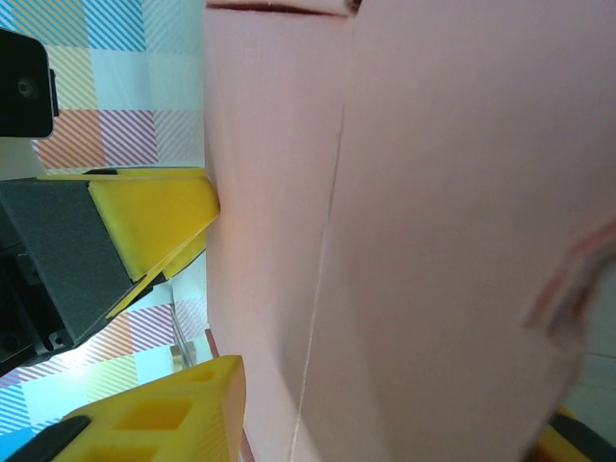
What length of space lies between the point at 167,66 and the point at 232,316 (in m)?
0.379

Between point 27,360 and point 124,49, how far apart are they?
0.576 meters

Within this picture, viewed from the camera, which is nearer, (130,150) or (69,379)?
(130,150)

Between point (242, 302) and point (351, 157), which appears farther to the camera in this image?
point (242, 302)

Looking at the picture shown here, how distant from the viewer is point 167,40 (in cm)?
39.3

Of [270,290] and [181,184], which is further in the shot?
[181,184]

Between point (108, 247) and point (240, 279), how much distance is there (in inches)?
1.82

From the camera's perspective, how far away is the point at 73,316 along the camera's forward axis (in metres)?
0.129

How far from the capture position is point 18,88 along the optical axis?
15.8 cm

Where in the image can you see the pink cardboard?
(433, 231)

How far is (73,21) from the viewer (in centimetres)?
54.3

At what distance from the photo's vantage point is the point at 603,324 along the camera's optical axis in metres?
0.068

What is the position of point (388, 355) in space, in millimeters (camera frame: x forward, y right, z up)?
(60, 14, -20)

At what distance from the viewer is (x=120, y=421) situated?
0.208 ft

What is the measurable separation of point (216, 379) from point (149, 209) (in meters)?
0.071

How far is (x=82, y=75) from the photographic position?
1.849 ft

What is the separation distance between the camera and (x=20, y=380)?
618 millimetres

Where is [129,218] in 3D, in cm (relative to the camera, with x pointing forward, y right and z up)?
(12.3, -5.7, 0.5)
